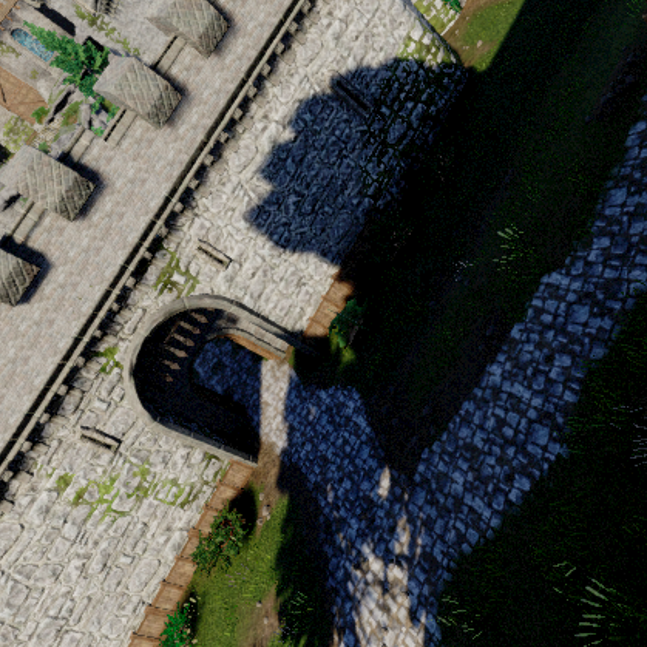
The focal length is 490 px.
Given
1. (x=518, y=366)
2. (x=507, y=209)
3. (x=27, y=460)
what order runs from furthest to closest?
(x=27, y=460), (x=507, y=209), (x=518, y=366)

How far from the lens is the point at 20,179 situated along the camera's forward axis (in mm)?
13986

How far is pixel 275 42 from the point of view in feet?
55.7

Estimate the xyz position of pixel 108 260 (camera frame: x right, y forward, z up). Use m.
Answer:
(-6.95, 16.00, 2.12)

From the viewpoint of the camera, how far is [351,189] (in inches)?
792

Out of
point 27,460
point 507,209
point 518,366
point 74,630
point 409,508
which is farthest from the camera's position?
point 74,630

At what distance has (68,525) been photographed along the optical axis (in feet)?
58.4

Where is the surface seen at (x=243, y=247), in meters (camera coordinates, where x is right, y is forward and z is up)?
(-3.02, 18.49, 2.92)

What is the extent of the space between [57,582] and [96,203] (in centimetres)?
1294

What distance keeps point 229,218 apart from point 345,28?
8.98 metres

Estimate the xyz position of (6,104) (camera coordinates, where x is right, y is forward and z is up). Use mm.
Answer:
(-32165, 48485, 22397)

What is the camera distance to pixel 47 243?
1510 cm

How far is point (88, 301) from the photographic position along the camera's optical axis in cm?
1601

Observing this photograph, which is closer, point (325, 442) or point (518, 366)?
point (518, 366)

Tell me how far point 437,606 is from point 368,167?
1541cm

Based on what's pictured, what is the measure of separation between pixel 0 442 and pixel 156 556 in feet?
23.7

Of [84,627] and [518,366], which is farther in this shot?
[84,627]

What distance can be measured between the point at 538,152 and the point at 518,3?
453 inches

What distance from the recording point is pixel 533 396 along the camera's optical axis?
1149 cm

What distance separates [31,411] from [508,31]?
24099 mm

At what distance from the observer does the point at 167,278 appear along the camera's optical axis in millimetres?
17462

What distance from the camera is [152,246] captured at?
1698 centimetres

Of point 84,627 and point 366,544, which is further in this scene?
point 84,627
